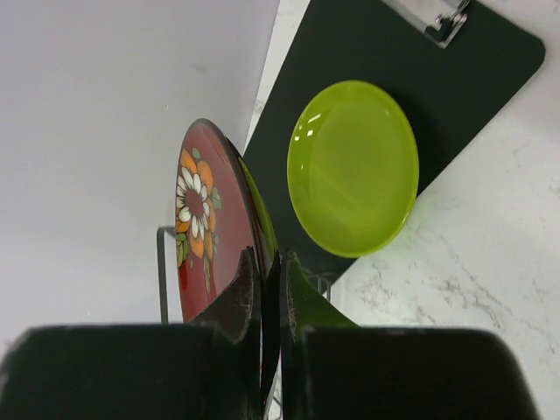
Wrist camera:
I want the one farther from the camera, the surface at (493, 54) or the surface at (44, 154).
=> the surface at (44, 154)
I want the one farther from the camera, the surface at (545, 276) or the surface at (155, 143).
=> the surface at (155, 143)
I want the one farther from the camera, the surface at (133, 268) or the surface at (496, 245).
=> the surface at (133, 268)
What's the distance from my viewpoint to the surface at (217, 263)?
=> ~19.7 cm
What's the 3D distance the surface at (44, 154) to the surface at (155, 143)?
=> ~11.1 cm
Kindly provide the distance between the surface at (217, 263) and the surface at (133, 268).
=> ~34.9 cm
